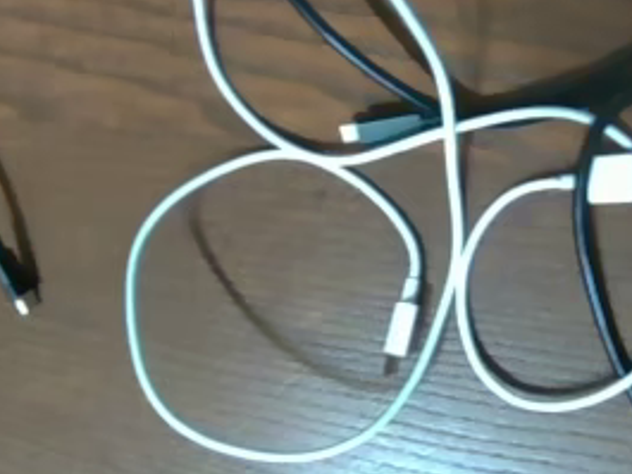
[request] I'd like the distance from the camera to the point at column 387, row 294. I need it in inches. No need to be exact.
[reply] 10 inches
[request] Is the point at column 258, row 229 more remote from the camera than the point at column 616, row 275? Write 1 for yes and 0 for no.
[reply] 1
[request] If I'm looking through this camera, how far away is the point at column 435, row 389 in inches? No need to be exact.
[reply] 10 inches
